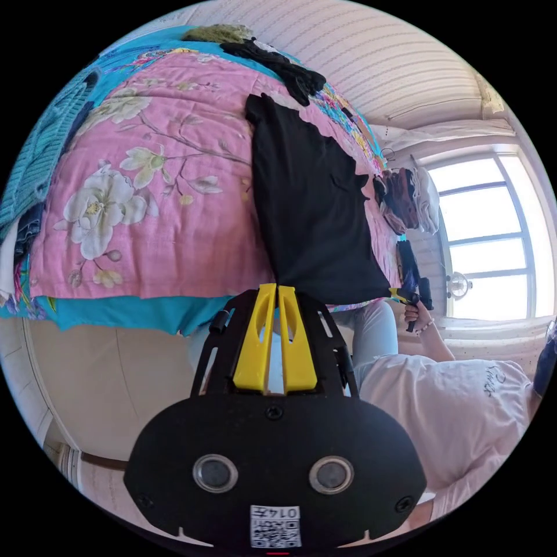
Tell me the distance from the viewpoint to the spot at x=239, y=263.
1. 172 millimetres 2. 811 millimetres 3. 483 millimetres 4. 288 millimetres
4. 288 millimetres
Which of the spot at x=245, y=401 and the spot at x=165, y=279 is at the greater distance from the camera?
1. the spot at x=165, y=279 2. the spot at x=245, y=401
1. the spot at x=165, y=279
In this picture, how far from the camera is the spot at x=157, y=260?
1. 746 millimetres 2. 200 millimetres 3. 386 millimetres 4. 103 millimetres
2. 200 millimetres
